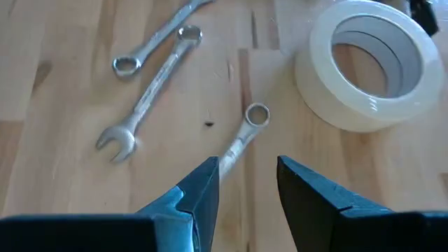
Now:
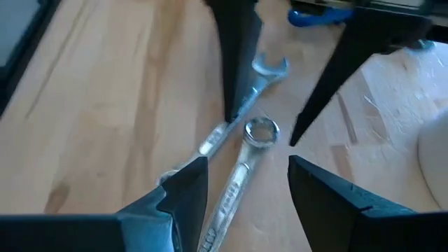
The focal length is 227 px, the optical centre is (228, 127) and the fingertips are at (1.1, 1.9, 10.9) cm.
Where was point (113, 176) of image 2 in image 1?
[83, 59]
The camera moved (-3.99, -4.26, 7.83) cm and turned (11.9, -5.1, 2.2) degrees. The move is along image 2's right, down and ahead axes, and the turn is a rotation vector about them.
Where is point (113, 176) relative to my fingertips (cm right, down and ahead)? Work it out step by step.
Match in image 1: (83, 59)
Lens distortion: small
With the camera's turn undone = (83, 59) rotated by (-11.9, 5.1, -2.2) degrees = (113, 115)
Disparity in y = 115 - 176 = -61 px
Pixels from centre = 115 - 127 = -12 px
Depth = (focal length * move down - pixels from centre * move ahead) / disparity = (227 * (-4.26) - (-12) * 7.83) / (-61) = (-967.02 - (-93.96)) / (-61) = -873.06 / (-61) = 14.3 cm
Right of the camera = (x - centre x) * depth / focal length = (113 - 228) * 14.3 / 227 = -7.2 cm
Down from the camera = (y - centre y) * depth / focal length = (176 - 127) * 14.3 / 227 = 3.1 cm
Offset = (right, down, depth) - fingertips = (-7.2, 3.1, 14.3) - (1.1, 1.9, 10.9) = (-8.3, 1.2, 3.4) cm
Between the fingers? no
